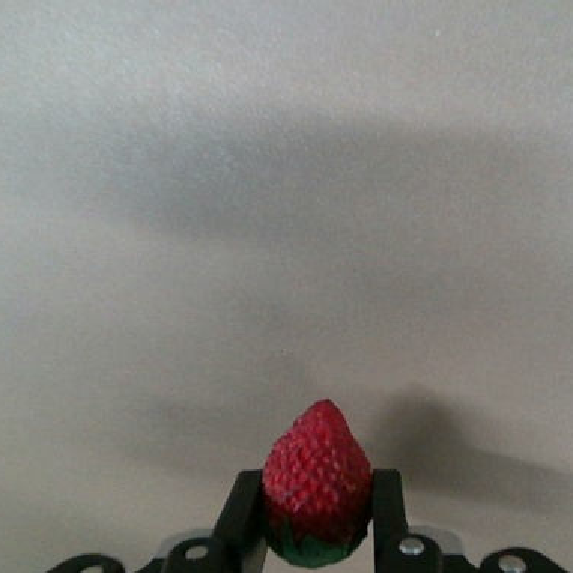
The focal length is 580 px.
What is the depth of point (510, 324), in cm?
16.3
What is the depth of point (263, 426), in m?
0.19
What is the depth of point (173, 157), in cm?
18.1
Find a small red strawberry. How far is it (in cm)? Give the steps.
Pixel: (318, 475)
Opposite edges: (310, 406), (325, 563)
Span in the image = sqrt((325 - 310)**2 + (563 - 406)**2) = 158 px
Physical span ~ 3.8 cm
Depth = focal length * physical span / span in the image = 580 * 3.8 / 158 = 13.9 cm
